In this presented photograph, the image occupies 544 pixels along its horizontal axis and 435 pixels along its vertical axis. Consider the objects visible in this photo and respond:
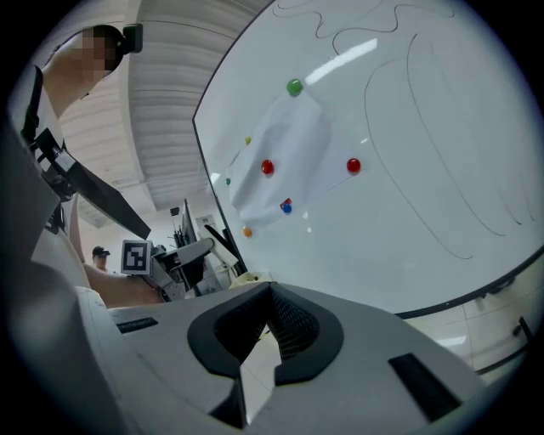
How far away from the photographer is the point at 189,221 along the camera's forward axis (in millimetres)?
1134

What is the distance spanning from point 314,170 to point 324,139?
52 mm

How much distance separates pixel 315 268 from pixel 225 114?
48.3 cm

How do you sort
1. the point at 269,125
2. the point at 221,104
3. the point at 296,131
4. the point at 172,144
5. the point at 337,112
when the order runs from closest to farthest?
the point at 337,112 < the point at 296,131 < the point at 269,125 < the point at 221,104 < the point at 172,144

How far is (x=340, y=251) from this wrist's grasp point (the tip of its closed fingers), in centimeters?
15.4

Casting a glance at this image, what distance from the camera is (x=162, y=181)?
220.1 cm

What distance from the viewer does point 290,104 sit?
19.0 centimetres

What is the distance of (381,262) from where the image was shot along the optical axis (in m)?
0.159

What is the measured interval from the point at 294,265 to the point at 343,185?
193 mm

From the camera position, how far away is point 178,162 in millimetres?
2071

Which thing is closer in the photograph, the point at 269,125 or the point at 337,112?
the point at 337,112

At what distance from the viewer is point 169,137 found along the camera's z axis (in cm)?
149.0

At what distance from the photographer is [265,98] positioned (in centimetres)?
21.9

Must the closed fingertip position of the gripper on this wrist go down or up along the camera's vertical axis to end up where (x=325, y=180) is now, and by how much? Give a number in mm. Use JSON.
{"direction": "up", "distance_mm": 112}

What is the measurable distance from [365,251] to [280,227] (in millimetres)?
168

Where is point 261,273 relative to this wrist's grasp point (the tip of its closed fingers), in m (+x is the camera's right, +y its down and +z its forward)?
(-0.027, 0.115, 0.253)

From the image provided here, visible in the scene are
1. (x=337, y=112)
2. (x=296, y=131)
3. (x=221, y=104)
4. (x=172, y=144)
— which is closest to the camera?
(x=337, y=112)

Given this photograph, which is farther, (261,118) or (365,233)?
(261,118)

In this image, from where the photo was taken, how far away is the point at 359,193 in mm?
163

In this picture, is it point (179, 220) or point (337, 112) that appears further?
point (179, 220)

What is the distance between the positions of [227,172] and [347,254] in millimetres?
368

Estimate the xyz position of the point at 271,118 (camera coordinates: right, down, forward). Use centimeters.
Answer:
(-0.3, -20.1, 22.3)

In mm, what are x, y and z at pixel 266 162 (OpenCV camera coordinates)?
(-13, -113, 252)

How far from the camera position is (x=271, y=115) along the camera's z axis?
0.221 metres

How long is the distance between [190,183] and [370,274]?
3.605 metres

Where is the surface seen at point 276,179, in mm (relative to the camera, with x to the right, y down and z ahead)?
(8, -75, 251)

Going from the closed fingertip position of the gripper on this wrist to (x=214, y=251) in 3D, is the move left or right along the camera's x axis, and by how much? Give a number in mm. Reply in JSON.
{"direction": "left", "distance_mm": 123}
